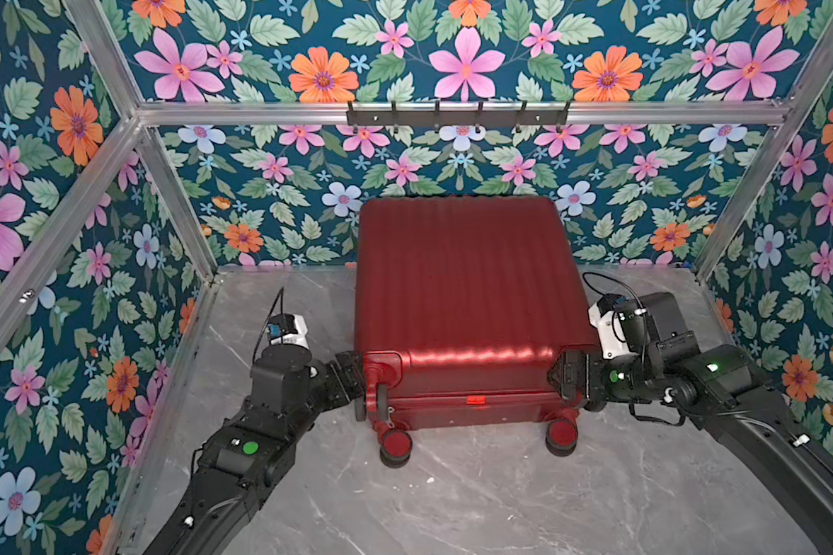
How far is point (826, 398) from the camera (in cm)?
89.9
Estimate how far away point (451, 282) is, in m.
1.173
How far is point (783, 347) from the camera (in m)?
1.007
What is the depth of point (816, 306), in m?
0.917
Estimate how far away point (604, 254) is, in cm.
123.5
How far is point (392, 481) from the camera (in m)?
0.903
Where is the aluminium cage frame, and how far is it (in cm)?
(775, 111), 92.7 cm
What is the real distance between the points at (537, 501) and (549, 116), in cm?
67.9
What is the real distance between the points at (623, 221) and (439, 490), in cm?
71.8
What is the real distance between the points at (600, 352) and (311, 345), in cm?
62.1
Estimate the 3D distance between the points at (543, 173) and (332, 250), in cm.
50.6
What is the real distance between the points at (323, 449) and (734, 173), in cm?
98.9
